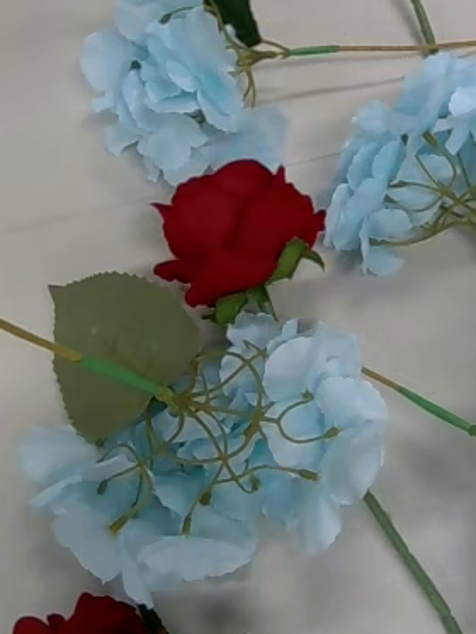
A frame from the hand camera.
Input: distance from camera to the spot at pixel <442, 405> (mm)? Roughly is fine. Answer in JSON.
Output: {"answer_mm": 350}
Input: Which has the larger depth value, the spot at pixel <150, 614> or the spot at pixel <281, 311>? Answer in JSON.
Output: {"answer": "spot at pixel <281, 311>"}
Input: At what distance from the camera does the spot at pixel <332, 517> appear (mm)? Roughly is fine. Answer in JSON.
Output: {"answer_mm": 281}
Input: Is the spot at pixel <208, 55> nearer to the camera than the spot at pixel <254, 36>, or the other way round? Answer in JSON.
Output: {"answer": "spot at pixel <208, 55>"}
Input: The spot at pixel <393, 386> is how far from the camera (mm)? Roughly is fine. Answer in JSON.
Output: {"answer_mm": 353}
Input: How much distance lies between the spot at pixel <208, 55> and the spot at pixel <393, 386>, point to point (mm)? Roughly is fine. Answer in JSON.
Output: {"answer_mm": 198}
